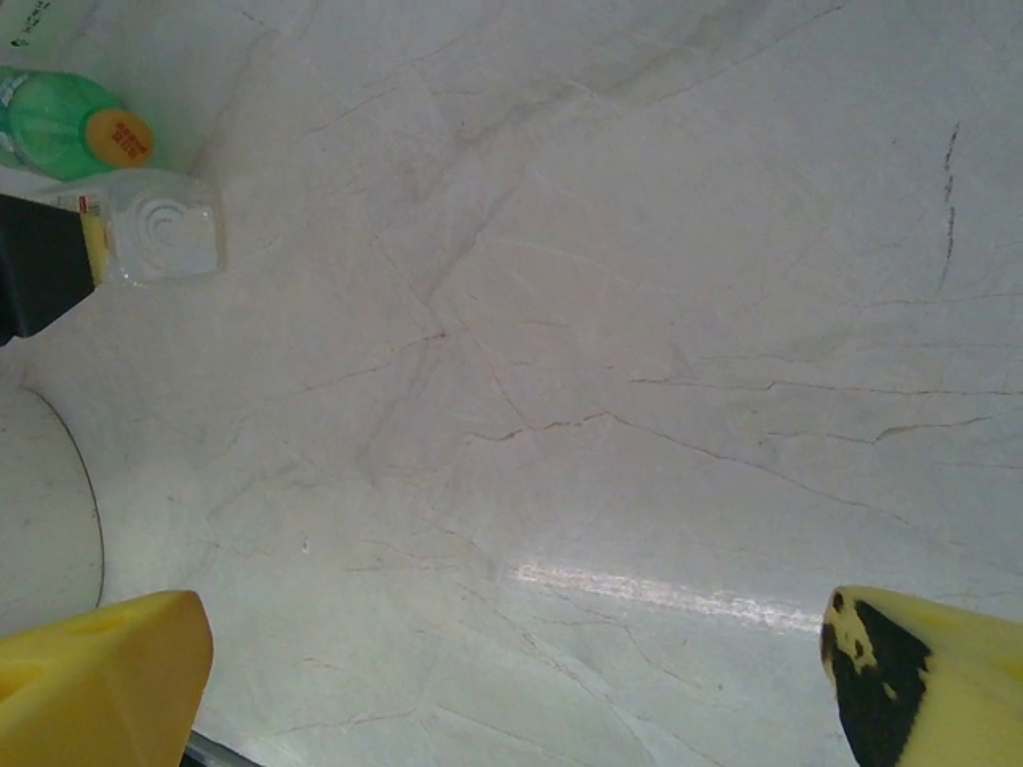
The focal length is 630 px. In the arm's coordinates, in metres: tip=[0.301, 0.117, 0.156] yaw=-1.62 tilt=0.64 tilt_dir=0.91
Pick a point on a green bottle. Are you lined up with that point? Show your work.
Green bottle: at (66, 128)
Spot straight below the gripper: (732, 445)
Gap right in the picture ~ -0.348 m
Gap up in the picture ~ 0.152 m
Picture right, in the arm's axes = (cos(yaw), sin(yaw)) = (cos(-1.62), sin(-1.62)) = (-0.049, -0.999)
Picture up, in the arm's axes = (-sin(yaw), cos(yaw)) = (0.999, -0.049)
Move = gap right * picture right + gap up * picture up = -0.348 * (-0.049, -0.999) + 0.152 * (0.999, -0.049) = (0.169, 0.340) m
Target = tip + move = (0.301, 0.117) + (0.169, 0.340) = (0.470, 0.457) m
Length of the move = sqrt(0.169**2 + 0.340**2) = 0.380 m
Lined up (within 0.02 m)? 0.380 >= 0.02, so no
